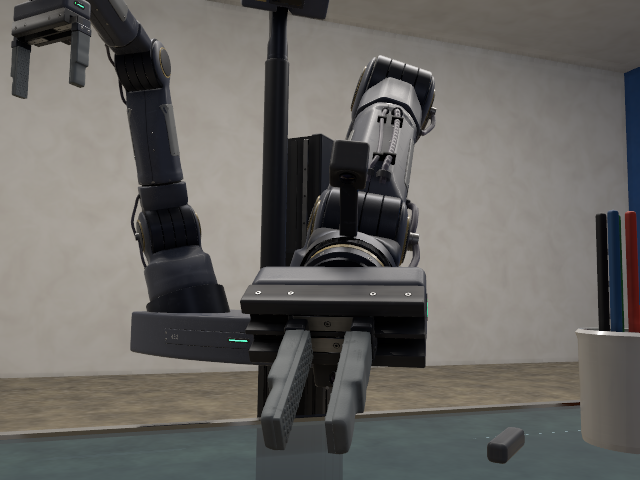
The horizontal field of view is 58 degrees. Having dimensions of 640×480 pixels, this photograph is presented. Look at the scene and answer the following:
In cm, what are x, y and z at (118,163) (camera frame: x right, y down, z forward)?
(-214.1, -81.3, 612.3)

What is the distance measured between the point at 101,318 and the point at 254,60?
3347 mm

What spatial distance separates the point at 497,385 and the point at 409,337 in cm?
571.2

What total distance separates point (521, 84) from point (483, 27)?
3.863 feet

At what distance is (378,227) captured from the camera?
448mm

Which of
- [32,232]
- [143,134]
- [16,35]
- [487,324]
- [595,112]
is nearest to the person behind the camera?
[16,35]

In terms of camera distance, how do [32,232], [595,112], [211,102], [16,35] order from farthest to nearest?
[595,112] → [211,102] → [32,232] → [16,35]

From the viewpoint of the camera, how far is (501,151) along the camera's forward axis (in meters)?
7.711

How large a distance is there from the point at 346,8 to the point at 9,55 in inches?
144.32

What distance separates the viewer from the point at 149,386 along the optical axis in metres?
5.260

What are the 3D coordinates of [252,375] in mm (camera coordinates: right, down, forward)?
(-709, 1423, 6052)

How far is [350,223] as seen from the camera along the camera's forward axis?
38.9 centimetres

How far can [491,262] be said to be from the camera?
7.517 meters

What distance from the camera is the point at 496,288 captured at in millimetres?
7509

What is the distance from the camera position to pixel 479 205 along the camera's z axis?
7.530m

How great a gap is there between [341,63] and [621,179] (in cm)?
448.7

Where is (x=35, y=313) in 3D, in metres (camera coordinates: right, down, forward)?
(-2.839, 0.733, 5.750)

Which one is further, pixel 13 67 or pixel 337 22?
pixel 337 22

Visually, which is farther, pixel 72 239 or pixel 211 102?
pixel 211 102

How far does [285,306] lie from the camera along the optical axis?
0.346 metres

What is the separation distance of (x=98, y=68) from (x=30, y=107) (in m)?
0.802

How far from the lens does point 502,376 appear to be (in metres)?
6.260

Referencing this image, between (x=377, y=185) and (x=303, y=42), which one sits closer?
(x=377, y=185)
